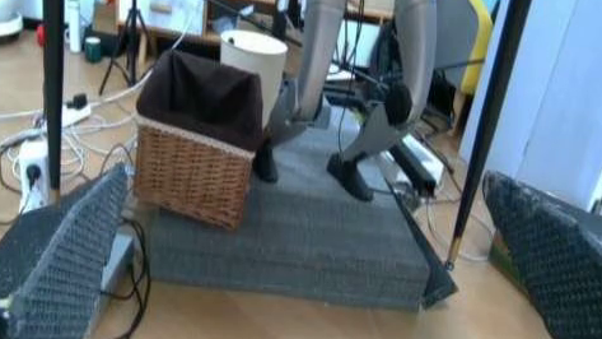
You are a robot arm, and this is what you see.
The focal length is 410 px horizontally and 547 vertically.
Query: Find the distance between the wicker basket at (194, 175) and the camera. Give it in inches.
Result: 42.2
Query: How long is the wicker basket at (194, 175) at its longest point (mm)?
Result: 285
